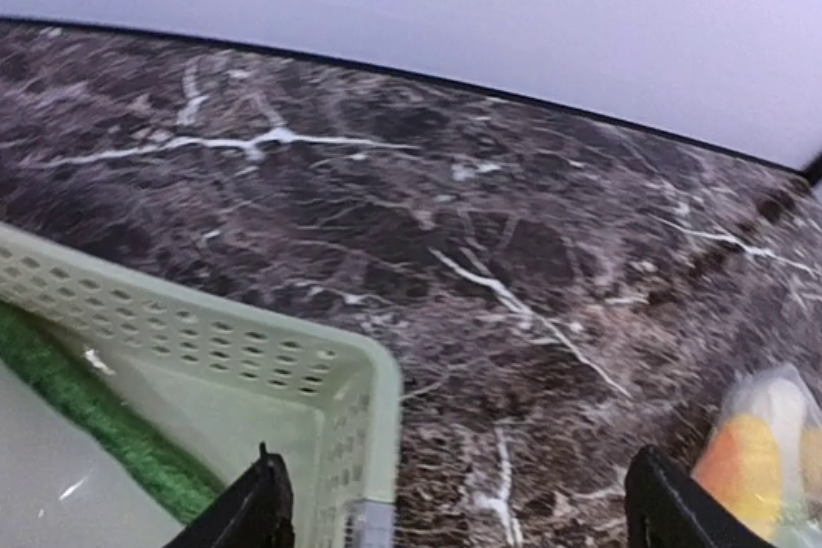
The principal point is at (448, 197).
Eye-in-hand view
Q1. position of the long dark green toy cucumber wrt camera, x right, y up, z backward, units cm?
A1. [-12.4, -12.4, -19.3]

